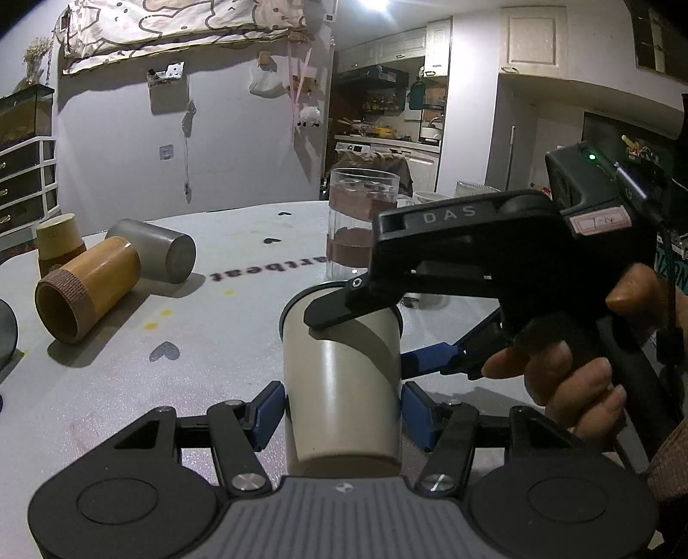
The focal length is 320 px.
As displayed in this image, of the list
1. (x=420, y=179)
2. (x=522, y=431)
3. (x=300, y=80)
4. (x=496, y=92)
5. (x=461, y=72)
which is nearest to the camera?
(x=522, y=431)

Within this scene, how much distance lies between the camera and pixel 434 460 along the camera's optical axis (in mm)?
69

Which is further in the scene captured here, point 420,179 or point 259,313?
point 420,179

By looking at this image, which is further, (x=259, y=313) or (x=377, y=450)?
(x=259, y=313)

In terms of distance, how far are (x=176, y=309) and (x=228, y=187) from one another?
1000 millimetres

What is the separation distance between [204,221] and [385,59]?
2.604 metres

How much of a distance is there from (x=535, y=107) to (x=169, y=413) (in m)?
2.388

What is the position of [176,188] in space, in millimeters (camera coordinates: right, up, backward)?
(-624, 465, -1020)

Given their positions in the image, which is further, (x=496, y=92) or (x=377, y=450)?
(x=496, y=92)

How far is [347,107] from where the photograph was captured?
297.4 centimetres

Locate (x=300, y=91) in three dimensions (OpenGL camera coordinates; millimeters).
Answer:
(-167, 865, -1026)

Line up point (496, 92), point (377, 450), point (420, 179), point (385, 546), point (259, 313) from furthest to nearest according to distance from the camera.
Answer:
1. point (420, 179)
2. point (496, 92)
3. point (259, 313)
4. point (377, 450)
5. point (385, 546)

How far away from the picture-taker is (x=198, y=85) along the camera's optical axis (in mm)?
852

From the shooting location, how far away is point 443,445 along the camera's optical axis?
0.076 m

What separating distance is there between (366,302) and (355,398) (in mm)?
40

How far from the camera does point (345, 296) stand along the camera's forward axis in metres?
0.137

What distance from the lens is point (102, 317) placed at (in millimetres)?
265

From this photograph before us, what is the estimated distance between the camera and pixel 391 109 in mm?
2748

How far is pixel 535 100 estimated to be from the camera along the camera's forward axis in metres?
1.465

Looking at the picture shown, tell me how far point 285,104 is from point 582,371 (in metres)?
1.296

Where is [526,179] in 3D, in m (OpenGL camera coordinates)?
(1.240, 0.905, -1.776)

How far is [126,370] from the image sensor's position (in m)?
0.210

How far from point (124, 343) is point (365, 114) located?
3.654 m
